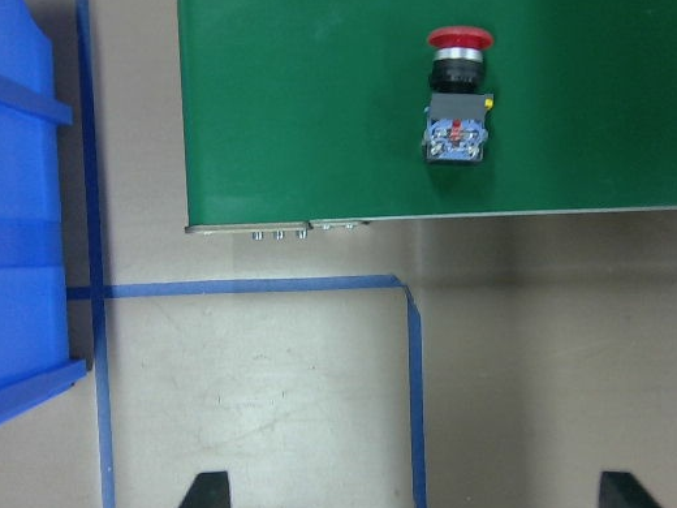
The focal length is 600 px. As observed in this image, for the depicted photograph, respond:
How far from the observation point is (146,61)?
18.21 inches

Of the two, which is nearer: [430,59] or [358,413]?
[430,59]

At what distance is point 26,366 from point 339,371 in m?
0.213

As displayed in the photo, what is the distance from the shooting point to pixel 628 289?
1.450 feet

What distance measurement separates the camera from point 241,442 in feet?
1.523

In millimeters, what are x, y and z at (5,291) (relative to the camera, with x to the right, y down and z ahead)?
(-209, 24, 392)

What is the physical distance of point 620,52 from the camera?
37.3 centimetres

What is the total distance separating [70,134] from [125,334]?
15.5cm

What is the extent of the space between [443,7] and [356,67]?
0.066m

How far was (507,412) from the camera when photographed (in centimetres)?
45.0

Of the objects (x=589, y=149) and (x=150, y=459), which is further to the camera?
(x=150, y=459)

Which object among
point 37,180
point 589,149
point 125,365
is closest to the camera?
point 589,149

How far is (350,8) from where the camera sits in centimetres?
38.3

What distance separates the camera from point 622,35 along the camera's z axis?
0.373 meters

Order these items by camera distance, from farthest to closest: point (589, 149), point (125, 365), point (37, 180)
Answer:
point (125, 365) > point (37, 180) > point (589, 149)

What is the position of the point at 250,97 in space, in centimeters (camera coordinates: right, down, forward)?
(-5.5, -9.9, 38.8)

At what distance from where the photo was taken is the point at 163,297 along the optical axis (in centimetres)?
46.6

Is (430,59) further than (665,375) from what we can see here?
No

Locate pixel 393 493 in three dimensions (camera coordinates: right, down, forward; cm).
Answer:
(4.2, 18.3, 45.7)

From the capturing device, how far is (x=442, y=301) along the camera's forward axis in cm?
45.2

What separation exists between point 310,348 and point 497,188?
0.185 m

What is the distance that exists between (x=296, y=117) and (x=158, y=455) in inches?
10.94

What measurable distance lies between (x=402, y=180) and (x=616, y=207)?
13.6 centimetres
